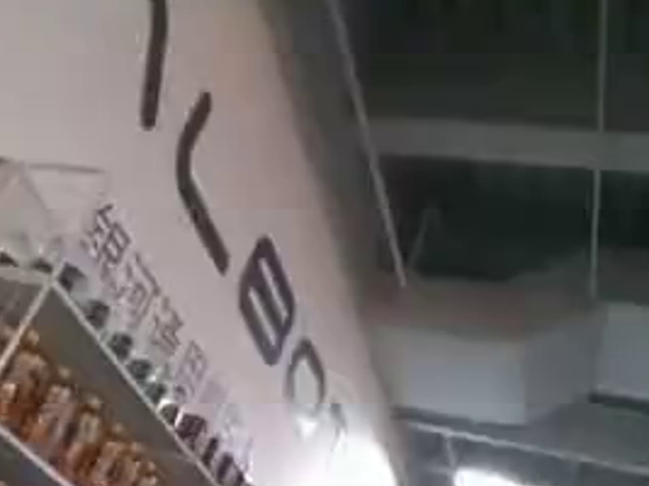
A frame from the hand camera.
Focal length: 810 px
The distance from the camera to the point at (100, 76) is 242 cm.
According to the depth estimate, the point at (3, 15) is 204 cm from the camera.
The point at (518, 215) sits 500 cm from the camera.
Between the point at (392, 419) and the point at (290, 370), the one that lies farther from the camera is the point at (392, 419).
